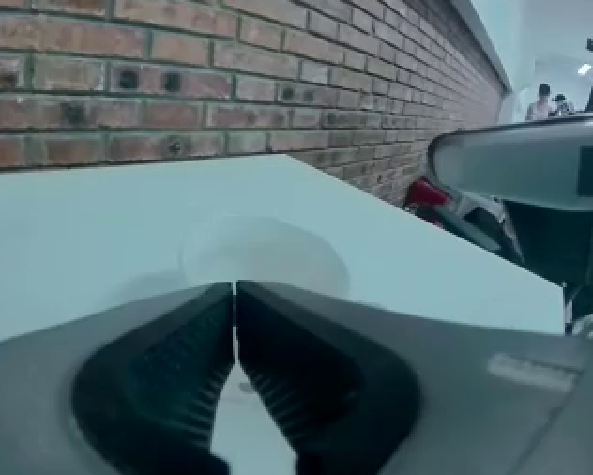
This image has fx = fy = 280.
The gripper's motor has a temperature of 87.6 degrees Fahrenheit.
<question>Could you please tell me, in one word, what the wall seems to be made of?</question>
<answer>Brick</answer>
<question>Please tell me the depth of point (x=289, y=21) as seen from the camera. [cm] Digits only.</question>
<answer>49.4</answer>
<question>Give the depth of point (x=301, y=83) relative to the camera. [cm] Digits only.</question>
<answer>60.8</answer>
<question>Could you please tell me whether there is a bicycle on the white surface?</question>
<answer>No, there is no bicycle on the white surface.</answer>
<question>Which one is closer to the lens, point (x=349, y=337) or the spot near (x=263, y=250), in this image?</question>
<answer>point (x=349, y=337)</answer>
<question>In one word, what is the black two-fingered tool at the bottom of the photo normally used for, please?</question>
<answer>Gripping</answer>
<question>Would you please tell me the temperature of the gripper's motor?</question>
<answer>87.6 degrees Fahrenheit</answer>
